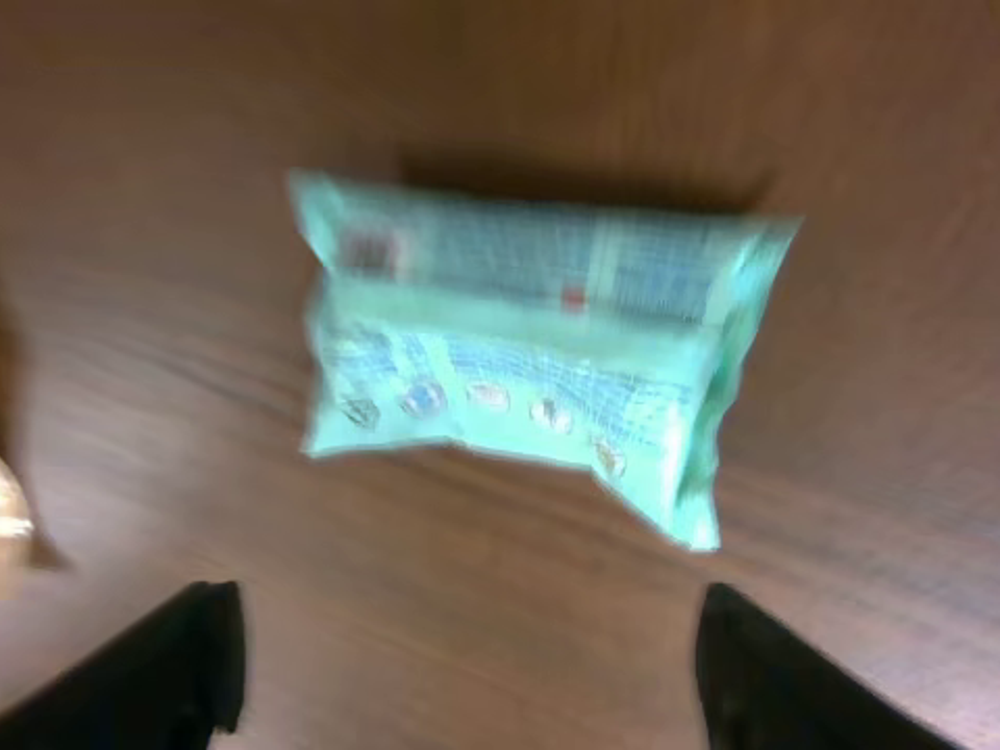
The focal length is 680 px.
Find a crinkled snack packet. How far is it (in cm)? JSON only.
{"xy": [532, 330], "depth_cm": 16.8}
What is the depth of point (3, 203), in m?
0.27
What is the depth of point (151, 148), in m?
0.24
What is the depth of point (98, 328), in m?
0.27
